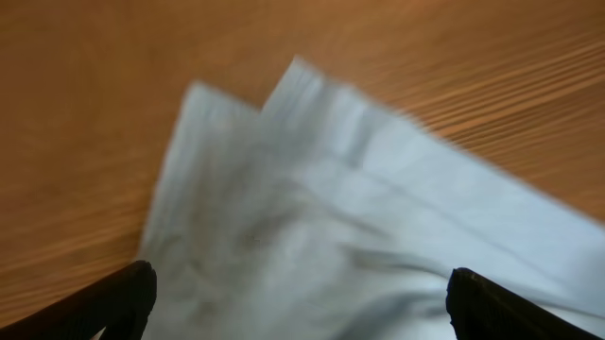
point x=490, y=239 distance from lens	19.6 centimetres
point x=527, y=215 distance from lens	19.8 centimetres
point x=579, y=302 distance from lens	19.8 centimetres
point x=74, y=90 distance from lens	18.4 centimetres
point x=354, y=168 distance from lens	19.3 centimetres
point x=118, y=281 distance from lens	7.8 centimetres
